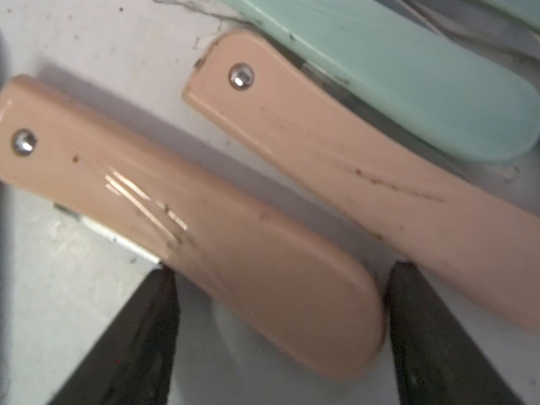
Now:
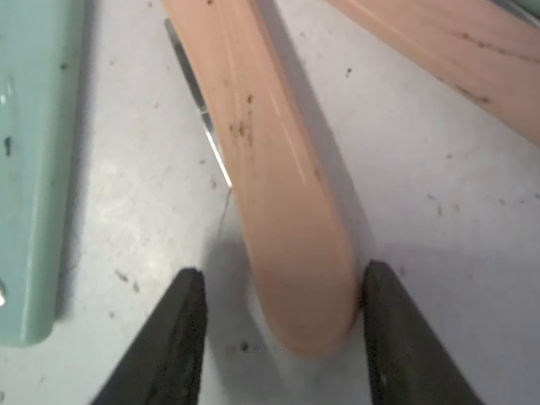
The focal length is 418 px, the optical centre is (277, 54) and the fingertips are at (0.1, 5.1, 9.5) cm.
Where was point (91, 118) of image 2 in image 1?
[10, 230]
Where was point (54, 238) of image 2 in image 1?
out of view
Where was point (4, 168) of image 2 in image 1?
out of view
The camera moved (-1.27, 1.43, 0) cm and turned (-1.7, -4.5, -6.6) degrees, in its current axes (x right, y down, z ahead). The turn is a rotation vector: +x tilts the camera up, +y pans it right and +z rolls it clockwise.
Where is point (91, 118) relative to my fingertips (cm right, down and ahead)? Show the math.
Same point in image 1: (10, 230)
Lens distortion: small, but non-square pixels can throw off triangulation
Estimated depth ~ 10.6 cm
Right of the camera = (x - centre x) * depth / focal length = (91 - 277) * 10.6 / 418 = -4.7 cm
Down from the camera = (y - centre y) * depth / focal length = (118 - 54) * 10.6 / 418 = 1.6 cm
From the fingertips = (right, down, depth) - fingertips = (-4.7, 1.6, 10.6) - (0.1, 5.1, 9.5) = (-4.8, -3.5, 1.1) cm
If I closed now, would that point be between the fingertips? no
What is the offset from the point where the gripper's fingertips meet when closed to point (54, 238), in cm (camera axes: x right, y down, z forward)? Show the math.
Same point in image 1: out of view, so can't triangulate
Estimated depth ~ 9.8 cm
Right of the camera ~ -5.2 cm
Down from the camera ~ 4.0 cm
From the fingertips = (right, down, depth) - fingertips = (-5.2, 4.0, 9.8) - (0.1, 5.1, 9.5) = (-5.3, -1.1, 0.3) cm
If I closed now, would that point be between the fingertips? no
